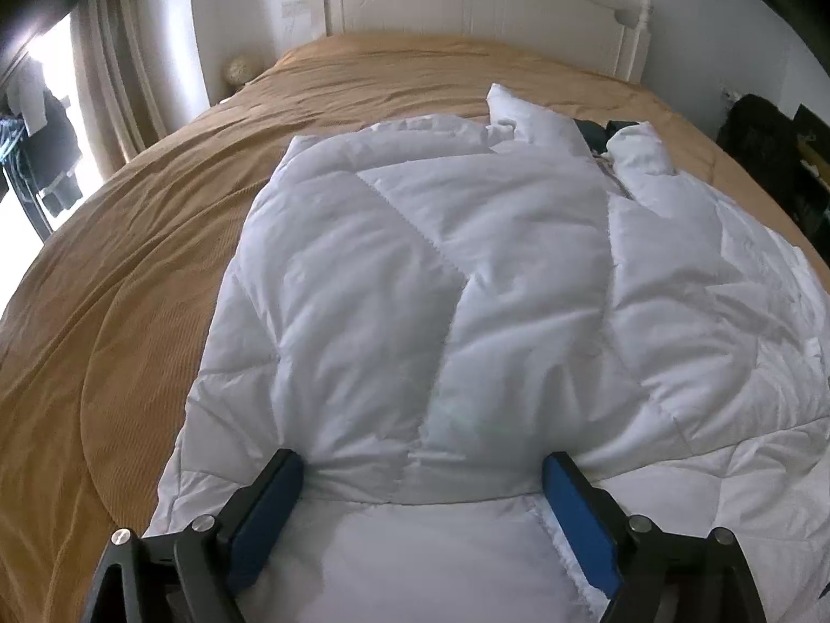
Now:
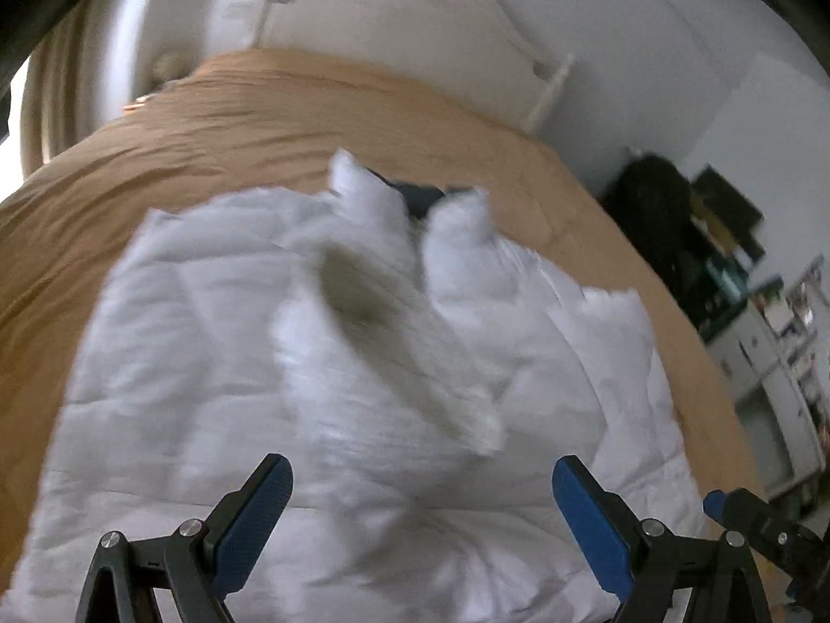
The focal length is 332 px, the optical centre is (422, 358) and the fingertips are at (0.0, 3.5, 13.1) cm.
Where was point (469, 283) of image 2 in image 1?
[680, 209]
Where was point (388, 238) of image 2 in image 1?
[585, 161]
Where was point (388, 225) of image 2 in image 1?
[579, 151]
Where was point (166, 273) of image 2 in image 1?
[343, 182]
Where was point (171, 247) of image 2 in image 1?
[338, 157]
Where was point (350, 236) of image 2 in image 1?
[547, 156]
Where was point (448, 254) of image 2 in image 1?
[649, 181]
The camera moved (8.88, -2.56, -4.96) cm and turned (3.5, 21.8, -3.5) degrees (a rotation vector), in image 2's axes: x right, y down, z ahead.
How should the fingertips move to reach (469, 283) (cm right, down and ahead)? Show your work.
Match in image 1: (680, 209)
Lens distortion: too large to triangulate
Depth by eye: about 32.4 cm
Right of the camera: about 4.7 cm
Down from the camera: about -7.5 cm
Offset = (right, down, depth) - fingertips = (4.7, -7.5, 32.4) - (0.0, 3.5, 13.1) = (4.7, -11.0, 19.3) cm
Would closing now pinch that exact spot? no
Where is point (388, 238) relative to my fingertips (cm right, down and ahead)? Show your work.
Match in image 1: (585, 161)
Lens distortion: too large to triangulate
Depth by eye: about 31.7 cm
Right of the camera: about -3.4 cm
Down from the camera: about -12.1 cm
Offset = (right, down, depth) - fingertips = (-3.4, -12.1, 31.7) - (0.0, 3.5, 13.1) = (-3.4, -15.6, 18.6) cm
Would closing now pinch that exact spot? no
